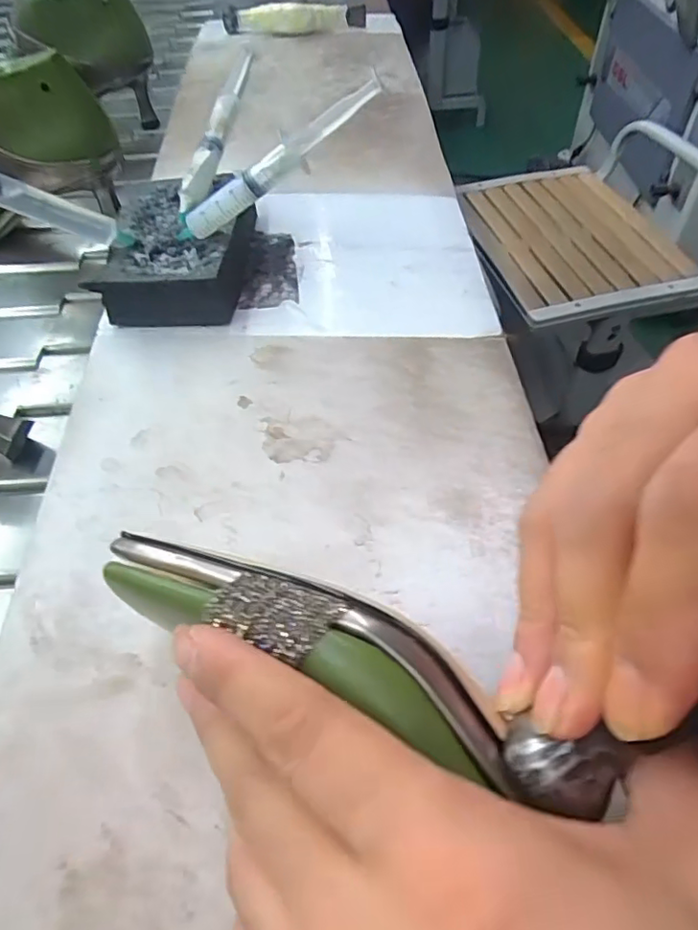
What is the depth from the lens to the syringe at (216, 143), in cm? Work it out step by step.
Edge pixels: (251, 52), (184, 216)
True span across the line of sight: about 12.2 cm
Apparent span = sqrt((251 - 184)^2 + (216 - 52)^2) = 177 px
Focal length: about 590 px
Distance from the camera = focal length * true span / apparent span = 590 * 12.2 / 177 = 40.7 cm
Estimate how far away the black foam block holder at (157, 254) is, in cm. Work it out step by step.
Edge pixels: (80, 283), (246, 282)
True span across the line of sight: about 10.9 cm
Apparent span = sqrt((246 - 80)^2 + (283 - 282)^2) = 166 px
Distance from the camera = focal length * true span / apparent span = 590 * 10.9 / 166 = 38.7 cm
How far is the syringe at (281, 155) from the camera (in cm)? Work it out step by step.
Edge pixels: (182, 239), (381, 86)
True span across the line of sight: about 14.3 cm
Apparent span = sqrt((381 - 182)^2 + (239 - 86)^2) = 251 px
Distance from the camera = focal length * true span / apparent span = 590 * 14.3 / 251 = 33.6 cm
